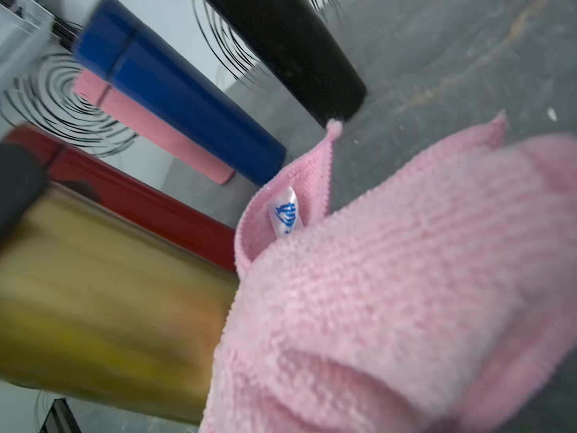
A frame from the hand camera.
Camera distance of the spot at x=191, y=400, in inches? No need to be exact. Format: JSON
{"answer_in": 4}
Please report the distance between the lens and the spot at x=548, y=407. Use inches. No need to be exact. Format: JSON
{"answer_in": 4}
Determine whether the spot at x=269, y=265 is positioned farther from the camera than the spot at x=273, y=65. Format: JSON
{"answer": false}
